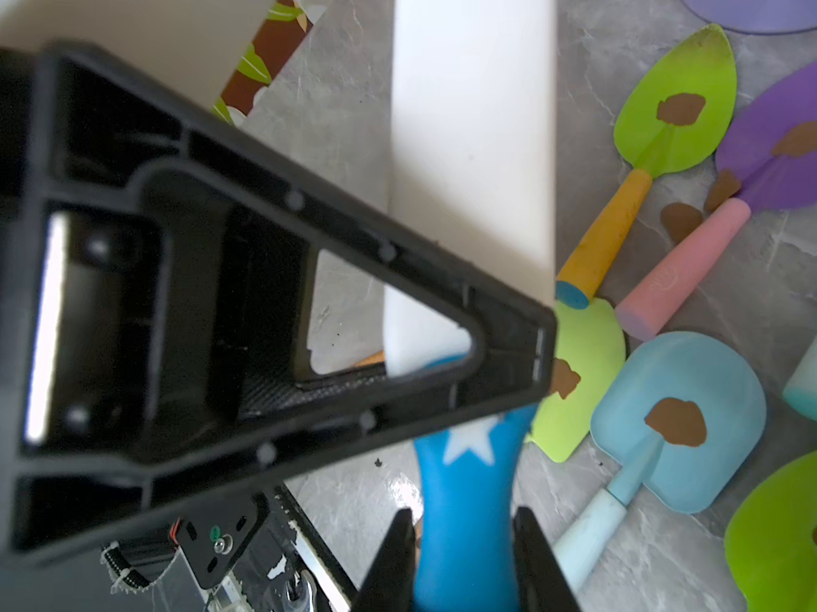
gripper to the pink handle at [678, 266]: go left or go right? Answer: right
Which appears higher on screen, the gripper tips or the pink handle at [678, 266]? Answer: the pink handle at [678, 266]
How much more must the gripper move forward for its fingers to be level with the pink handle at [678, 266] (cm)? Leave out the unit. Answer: 15.6
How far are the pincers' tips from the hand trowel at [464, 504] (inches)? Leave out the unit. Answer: 1.0
